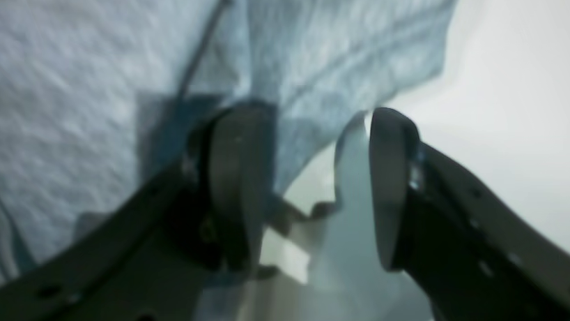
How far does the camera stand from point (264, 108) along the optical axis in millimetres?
108

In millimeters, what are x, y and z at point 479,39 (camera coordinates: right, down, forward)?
(63, -39, 116)

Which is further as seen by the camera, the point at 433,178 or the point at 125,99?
the point at 125,99

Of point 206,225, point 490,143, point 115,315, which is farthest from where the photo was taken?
point 490,143

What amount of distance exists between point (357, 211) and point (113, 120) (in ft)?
0.26

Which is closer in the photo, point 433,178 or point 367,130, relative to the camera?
point 433,178

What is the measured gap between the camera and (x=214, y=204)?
8.6 cm

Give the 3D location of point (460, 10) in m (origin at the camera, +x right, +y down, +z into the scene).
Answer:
(0.055, -0.047, 0.114)

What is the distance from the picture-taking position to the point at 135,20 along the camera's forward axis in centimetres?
10.3

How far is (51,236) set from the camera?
0.12m

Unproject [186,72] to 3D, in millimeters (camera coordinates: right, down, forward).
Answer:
(-26, -24, 106)

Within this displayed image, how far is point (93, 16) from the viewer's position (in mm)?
104

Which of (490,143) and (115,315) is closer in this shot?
(115,315)

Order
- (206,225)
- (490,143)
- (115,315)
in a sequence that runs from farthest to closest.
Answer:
(490,143), (206,225), (115,315)

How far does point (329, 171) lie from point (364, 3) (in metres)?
0.05

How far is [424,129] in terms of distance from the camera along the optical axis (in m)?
0.12

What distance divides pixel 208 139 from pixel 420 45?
65mm

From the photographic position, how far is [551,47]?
11.6 cm

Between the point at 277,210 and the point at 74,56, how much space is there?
0.07 meters

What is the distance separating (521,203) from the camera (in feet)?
0.43

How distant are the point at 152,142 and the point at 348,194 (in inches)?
2.44

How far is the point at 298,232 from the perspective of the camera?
0.14m

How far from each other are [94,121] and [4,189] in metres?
0.03
